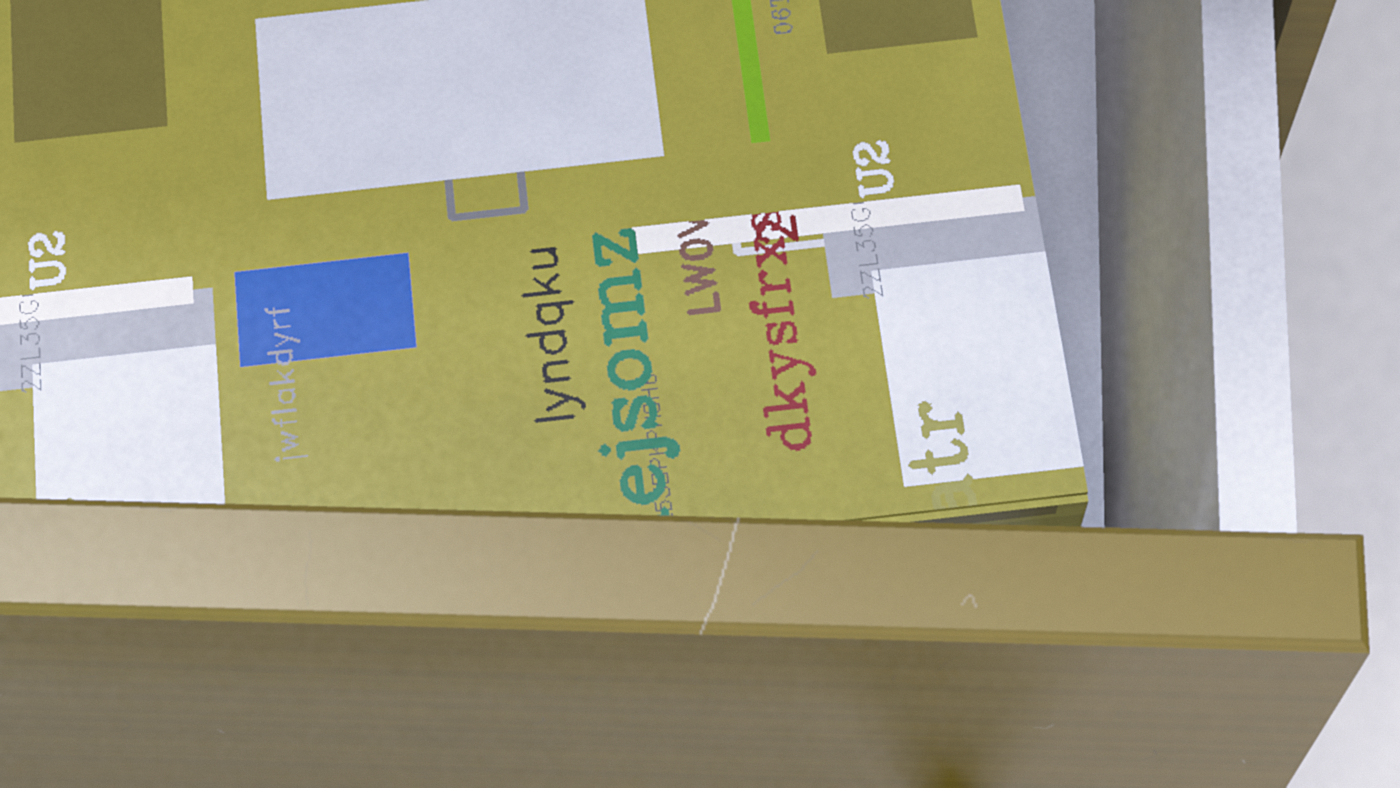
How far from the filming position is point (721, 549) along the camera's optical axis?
0.939 feet

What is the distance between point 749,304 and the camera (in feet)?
1.372

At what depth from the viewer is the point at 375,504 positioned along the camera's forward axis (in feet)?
1.337

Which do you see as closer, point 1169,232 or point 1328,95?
point 1169,232

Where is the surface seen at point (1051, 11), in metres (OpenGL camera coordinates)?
(0.054, 0.059, -0.457)

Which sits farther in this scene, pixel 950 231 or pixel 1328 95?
pixel 1328 95

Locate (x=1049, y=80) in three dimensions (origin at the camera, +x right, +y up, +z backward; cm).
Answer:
(5.3, 4.8, -45.2)

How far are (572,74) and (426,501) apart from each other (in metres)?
0.069

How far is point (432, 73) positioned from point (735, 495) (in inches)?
3.12

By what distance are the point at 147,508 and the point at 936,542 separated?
0.076 metres

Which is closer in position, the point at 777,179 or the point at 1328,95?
the point at 777,179

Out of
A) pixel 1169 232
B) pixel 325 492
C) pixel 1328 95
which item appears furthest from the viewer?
pixel 1328 95

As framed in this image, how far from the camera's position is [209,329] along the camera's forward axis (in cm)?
41.8

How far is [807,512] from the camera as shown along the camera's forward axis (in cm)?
40.6

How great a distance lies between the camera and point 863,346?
16.36 inches

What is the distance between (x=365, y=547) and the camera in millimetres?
287

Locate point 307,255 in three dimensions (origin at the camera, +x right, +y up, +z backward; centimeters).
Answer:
(-5.6, 2.0, -42.2)

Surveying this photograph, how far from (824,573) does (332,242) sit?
15.7 centimetres

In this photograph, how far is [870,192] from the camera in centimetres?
42.5

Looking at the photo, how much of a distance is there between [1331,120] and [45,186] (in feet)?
0.636

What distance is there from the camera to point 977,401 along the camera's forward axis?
412mm

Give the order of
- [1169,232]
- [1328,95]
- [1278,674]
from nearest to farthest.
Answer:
[1278,674], [1169,232], [1328,95]

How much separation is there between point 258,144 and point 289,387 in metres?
0.039
